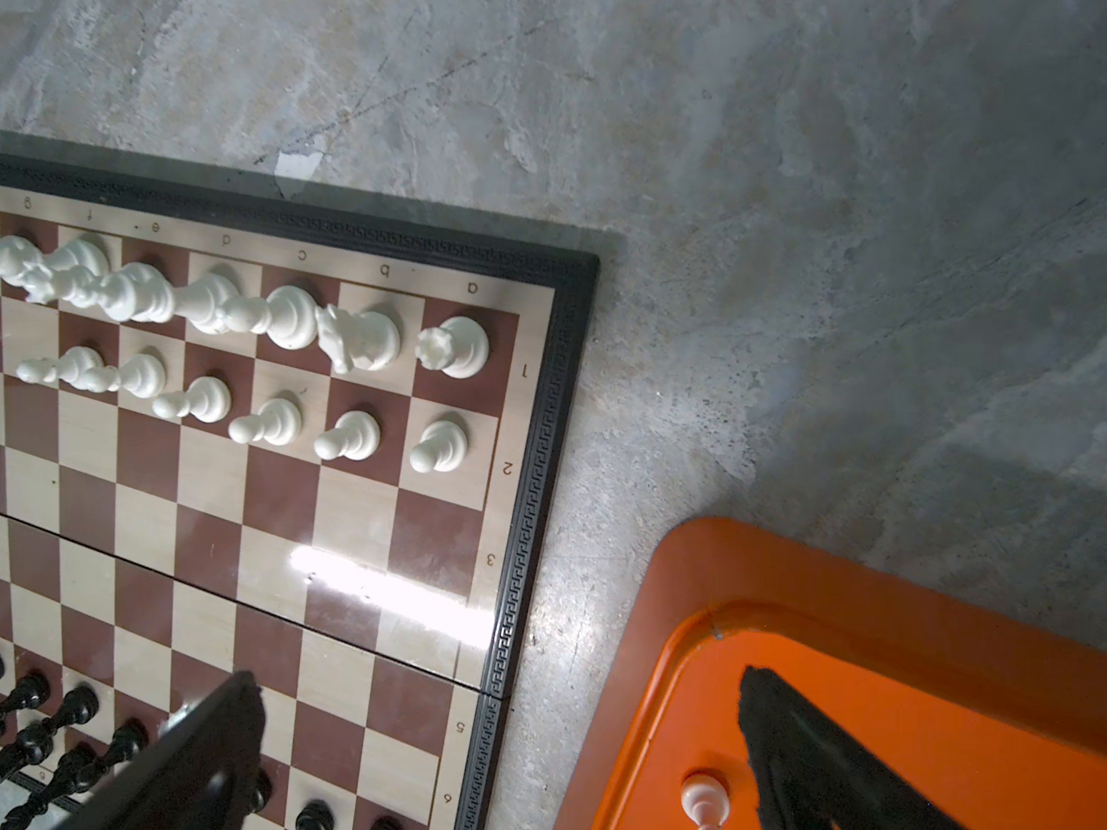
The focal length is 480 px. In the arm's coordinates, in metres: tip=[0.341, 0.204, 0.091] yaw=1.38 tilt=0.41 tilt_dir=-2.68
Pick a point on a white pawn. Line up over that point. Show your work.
White pawn: pixel (352, 441)
Going straight down, the gripper lands at: (551, 536)
Error right in the picture ≈ -0.062 m
Error up in the picture ≈ 0.035 m
Picture right, in the arm's axes = (cos(yaw), sin(yaw)) = (cos(1.38), sin(1.38)) = (0.190, 0.982)
Picture up, in the arm's axes = (-sin(yaw), cos(yaw)) = (-0.982, 0.190)
Move = error right · picture right + error up · picture up = -0.062 · (0.190, 0.982) + 0.035 · (-0.982, 0.190) = (-0.046, -0.054) m
Goal = tip + move = (0.341, 0.204) + (-0.046, -0.054) = (0.295, 0.150) m
Length of the move = √((-0.046)² + (-0.054)²) = 0.071 m
Lined up before the move (within 0.02 m)? 0.071 ≥ 0.02, so no
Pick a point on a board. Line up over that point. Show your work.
Board: pixel (157, 555)
Going straight down, the gripper lands at: (551, 536)
Error right in the picture ≈ -0.163 m
Error up in the picture ≈ -0.016 m
Picture right, in the arm's axes = (cos(yaw), sin(yaw)) = (cos(1.38), sin(1.38)) = (0.190, 0.982)
Picture up, in the arm's axes = (-sin(yaw), cos(yaw)) = (-0.982, 0.190)
Move = error right · picture right + error up · picture up = -0.163 · (0.190, 0.982) + (-0.016) · (-0.982, 0.190) = (-0.015, -0.163) m
Goal = tip + move = (0.341, 0.204) + (-0.015, -0.163) = (0.326, 0.041) m
Length of the move = √((-0.015)² + (-0.163)²) = 0.164 m
Lined up before the move (within 0.02 m)? 0.164 ≥ 0.02, so no
